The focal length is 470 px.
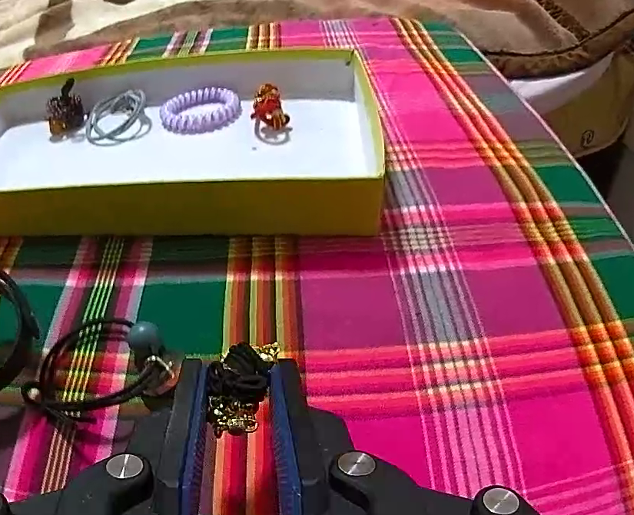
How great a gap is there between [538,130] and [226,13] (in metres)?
0.54

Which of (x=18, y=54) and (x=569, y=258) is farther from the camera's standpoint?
(x=18, y=54)

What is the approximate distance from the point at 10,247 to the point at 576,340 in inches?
10.97

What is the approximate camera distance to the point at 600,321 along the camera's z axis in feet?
0.60

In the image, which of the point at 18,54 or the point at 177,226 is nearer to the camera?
the point at 177,226

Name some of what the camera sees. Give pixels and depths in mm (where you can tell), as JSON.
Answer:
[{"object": "wide black band", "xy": [19, 309]}, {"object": "grey bead", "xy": [100, 371], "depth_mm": 166}, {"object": "yellow-green tray", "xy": [146, 206], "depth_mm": 203}]

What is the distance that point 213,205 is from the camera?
20.3cm

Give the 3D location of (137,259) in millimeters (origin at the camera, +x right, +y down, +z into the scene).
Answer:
(-83, 1, 209)

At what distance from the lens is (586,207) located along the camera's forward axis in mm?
235

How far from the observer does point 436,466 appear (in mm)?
144

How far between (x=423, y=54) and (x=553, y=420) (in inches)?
12.77

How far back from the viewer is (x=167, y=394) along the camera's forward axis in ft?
0.52

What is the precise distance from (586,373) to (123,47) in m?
0.47

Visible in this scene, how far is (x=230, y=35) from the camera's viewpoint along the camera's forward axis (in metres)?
0.42

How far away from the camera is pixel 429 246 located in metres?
0.21

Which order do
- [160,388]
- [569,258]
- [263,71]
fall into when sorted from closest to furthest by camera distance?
[160,388], [569,258], [263,71]

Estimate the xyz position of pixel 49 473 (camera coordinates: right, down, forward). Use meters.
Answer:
(-0.090, 0.077, 0.134)

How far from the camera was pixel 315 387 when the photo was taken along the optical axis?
0.17 meters
